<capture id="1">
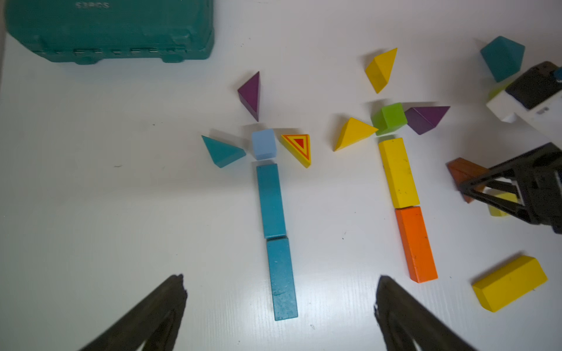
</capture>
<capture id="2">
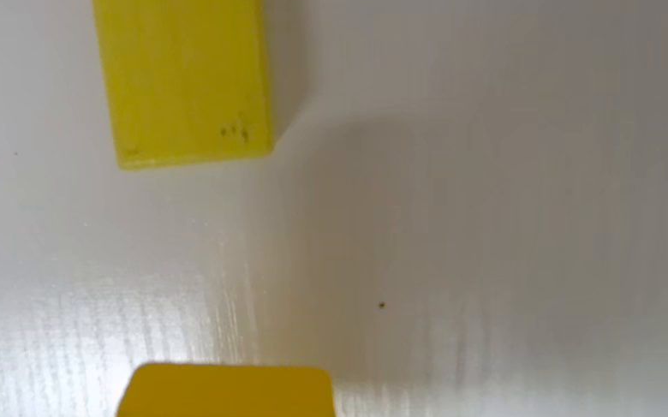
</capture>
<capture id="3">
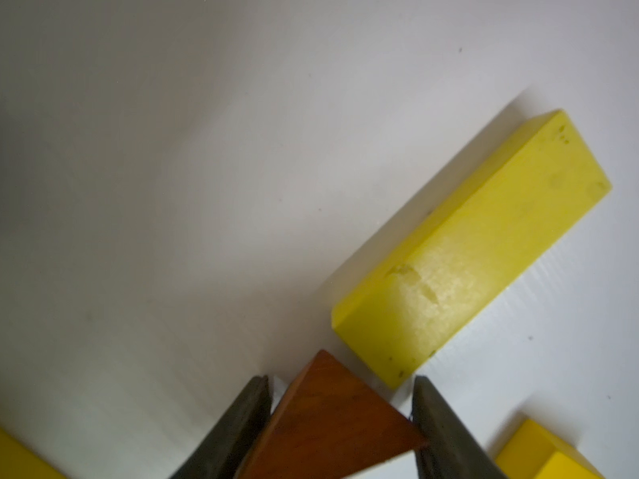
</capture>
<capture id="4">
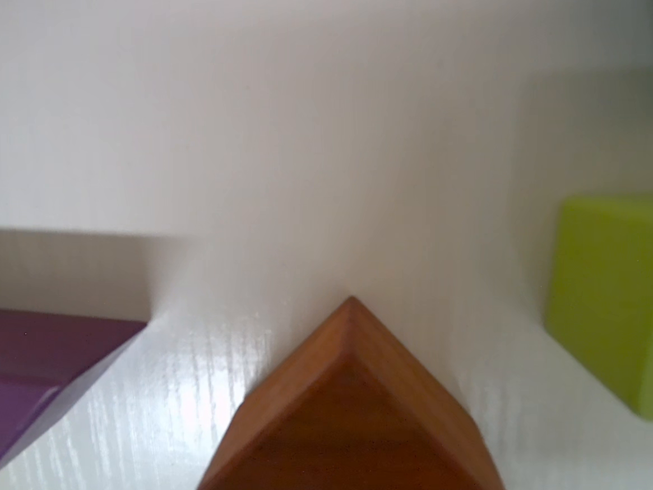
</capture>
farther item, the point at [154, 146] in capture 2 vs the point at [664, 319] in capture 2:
the point at [664, 319] in capture 2
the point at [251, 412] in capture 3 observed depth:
8 centimeters
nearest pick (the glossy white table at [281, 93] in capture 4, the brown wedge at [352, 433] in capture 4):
the brown wedge
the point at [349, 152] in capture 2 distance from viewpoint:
12 centimeters
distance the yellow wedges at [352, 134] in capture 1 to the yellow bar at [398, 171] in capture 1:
8 centimeters
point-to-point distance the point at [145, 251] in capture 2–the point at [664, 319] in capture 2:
11 centimeters
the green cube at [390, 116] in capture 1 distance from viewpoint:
27 centimeters
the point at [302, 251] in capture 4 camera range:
9 centimeters
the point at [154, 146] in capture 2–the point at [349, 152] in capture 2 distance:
4 centimeters
